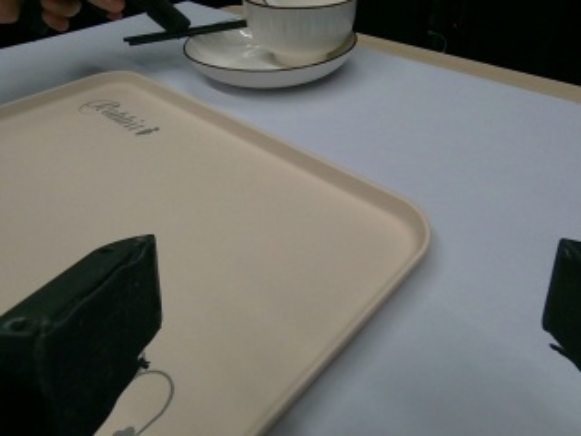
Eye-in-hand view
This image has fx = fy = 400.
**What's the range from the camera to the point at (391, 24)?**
142.8 centimeters.

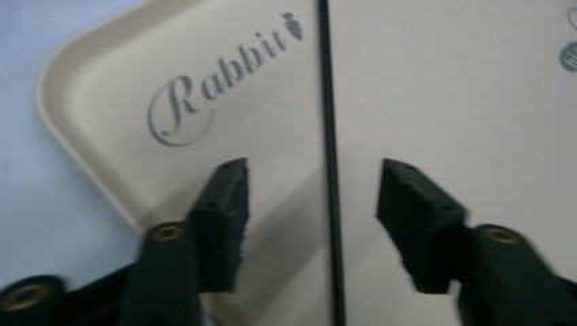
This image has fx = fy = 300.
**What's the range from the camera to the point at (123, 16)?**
14.1 centimeters.

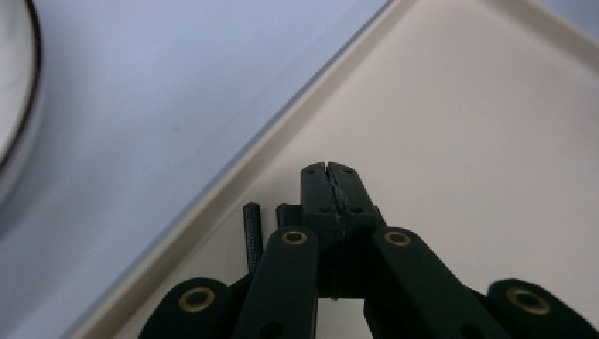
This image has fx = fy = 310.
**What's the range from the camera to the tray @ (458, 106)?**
15.9 centimeters.

